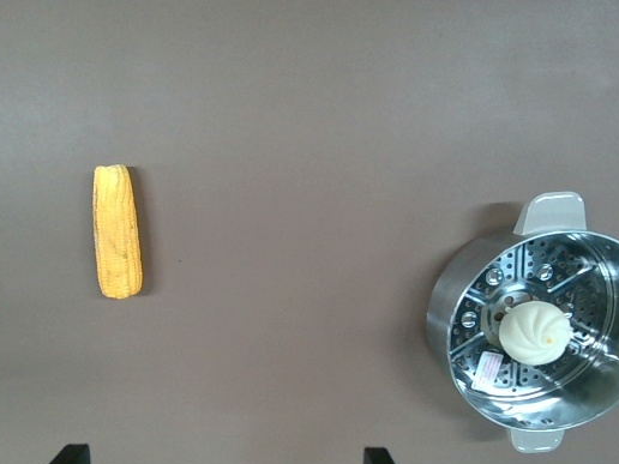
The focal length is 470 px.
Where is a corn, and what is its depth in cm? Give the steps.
Location: (116, 233)
Opposite edges: (109, 166), (122, 298)
Apparent span = sqrt((122 - 109)^2 + (298 - 166)^2) = 133 px
Real span ≈ 15.3 cm
Depth = focal length * real span / apparent span = 470 * 15.3 / 133 = 54.1 cm
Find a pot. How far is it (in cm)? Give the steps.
Location: (503, 278)
Opposite edges: (488, 235), (610, 409)
Apparent span = sqrt((610 - 488)^2 + (409 - 235)^2) = 213 px
Real span ≈ 25.0 cm
Depth = focal length * real span / apparent span = 470 * 25.0 / 213 = 55.2 cm
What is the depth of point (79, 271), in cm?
58.8
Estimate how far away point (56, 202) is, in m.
0.565
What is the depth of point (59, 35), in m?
0.515
